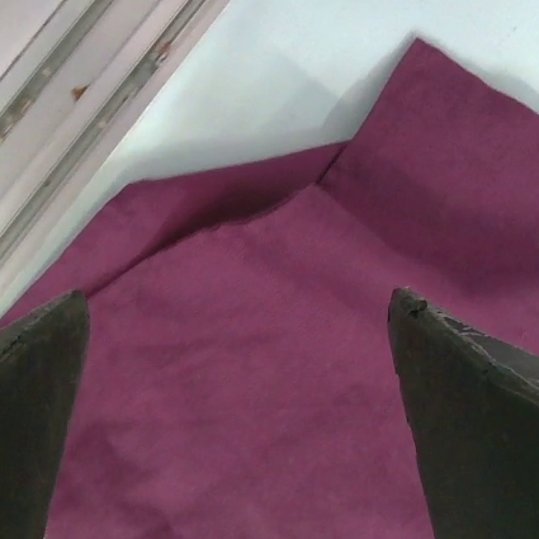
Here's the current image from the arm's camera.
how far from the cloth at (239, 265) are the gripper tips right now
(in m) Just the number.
0.080
